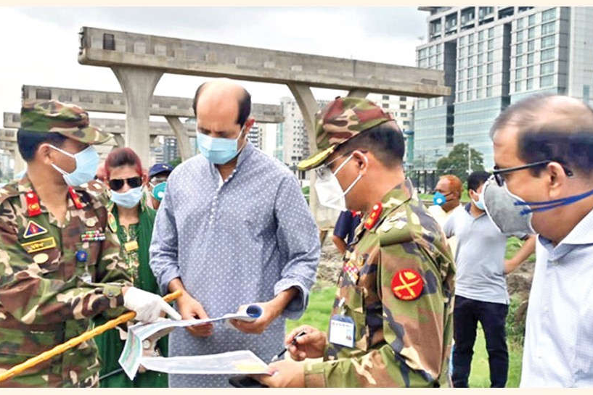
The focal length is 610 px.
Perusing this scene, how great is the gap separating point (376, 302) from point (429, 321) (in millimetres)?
193

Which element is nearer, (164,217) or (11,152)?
(164,217)

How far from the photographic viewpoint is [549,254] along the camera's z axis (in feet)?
5.23

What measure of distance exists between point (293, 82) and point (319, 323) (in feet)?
20.0

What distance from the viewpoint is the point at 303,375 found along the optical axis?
168 cm

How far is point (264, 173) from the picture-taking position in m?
2.63

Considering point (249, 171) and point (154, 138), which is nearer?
point (249, 171)

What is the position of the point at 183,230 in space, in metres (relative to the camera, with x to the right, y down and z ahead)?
(-0.48, 0.14, 2.61)

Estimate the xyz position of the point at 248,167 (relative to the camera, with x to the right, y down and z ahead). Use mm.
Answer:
(-206, -131, 2644)

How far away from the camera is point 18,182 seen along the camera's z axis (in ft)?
8.03

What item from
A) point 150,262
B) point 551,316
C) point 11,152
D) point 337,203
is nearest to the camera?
point 551,316

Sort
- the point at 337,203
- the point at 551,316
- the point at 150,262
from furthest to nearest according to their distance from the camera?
the point at 150,262, the point at 337,203, the point at 551,316

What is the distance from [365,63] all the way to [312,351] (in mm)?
10118

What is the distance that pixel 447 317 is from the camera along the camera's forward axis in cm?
177

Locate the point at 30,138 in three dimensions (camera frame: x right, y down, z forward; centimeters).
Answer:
(-106, -24, 244)

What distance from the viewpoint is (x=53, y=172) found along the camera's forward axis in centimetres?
249

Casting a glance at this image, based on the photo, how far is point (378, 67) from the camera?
11840mm

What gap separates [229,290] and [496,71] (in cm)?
4500

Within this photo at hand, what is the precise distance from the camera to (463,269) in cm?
474

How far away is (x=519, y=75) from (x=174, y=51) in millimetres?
35459

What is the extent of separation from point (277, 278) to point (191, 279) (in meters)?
0.36

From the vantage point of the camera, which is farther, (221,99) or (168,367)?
(221,99)

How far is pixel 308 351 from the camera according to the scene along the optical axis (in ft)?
6.90
